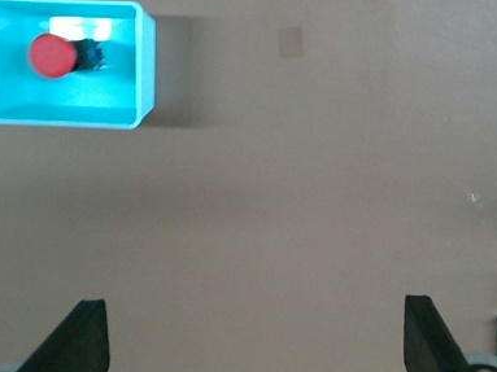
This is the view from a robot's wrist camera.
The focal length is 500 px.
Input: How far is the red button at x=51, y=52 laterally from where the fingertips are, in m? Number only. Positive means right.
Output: -0.189
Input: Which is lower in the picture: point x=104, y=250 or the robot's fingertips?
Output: the robot's fingertips
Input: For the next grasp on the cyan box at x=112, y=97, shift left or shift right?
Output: left
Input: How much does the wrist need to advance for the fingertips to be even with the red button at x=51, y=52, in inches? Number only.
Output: 10.3
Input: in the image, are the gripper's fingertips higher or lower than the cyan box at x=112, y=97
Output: lower
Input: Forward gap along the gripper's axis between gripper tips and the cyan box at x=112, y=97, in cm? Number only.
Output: 34.8
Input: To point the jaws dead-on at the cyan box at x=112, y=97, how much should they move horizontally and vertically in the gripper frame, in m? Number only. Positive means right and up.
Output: (-0.170, 0.054)
